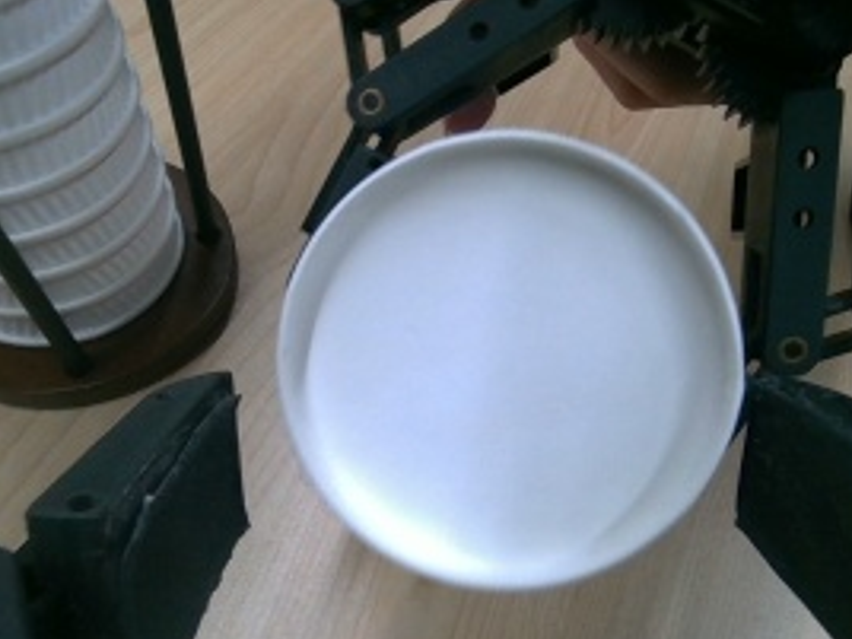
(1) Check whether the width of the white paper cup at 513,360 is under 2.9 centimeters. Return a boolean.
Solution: False
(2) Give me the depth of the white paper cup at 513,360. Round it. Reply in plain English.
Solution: Along the camera's viewing axis, the white paper cup at 513,360 is 9 centimeters out.
